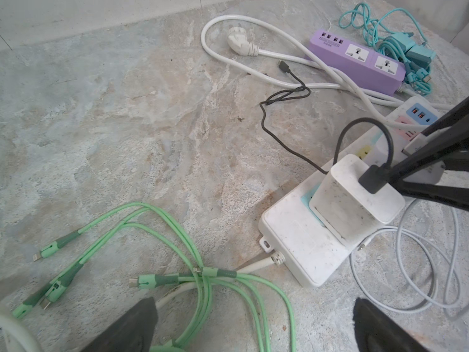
- required lateral move for the green plug at 49,250: left
- the green plug at 49,250 depth along approach from fingertips: 0.09 meters
- the white power strip at 296,234 L/R of the gripper: right
